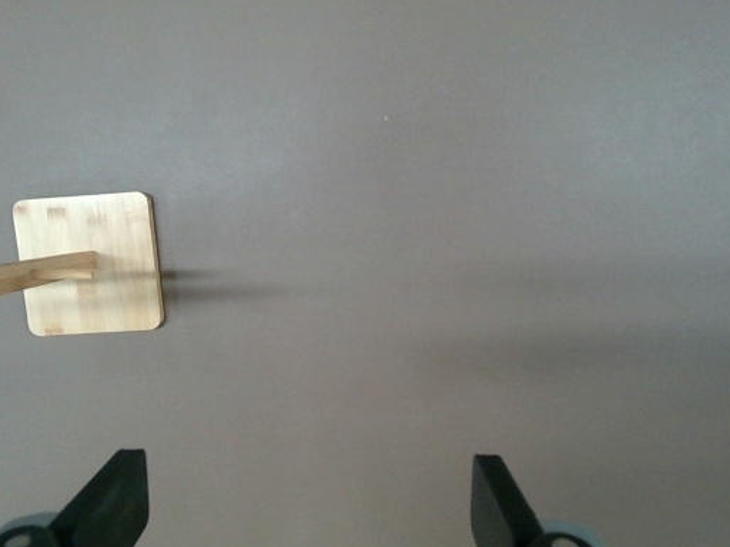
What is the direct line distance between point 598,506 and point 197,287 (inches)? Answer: Approximately 21.5 in.
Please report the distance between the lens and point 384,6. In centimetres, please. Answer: Approximately 60.4 cm.
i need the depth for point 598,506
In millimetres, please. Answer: Approximately 668 mm.
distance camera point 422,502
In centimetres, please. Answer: Approximately 66.8 cm.
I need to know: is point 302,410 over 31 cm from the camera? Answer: Yes.
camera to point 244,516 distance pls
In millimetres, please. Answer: Approximately 671 mm.
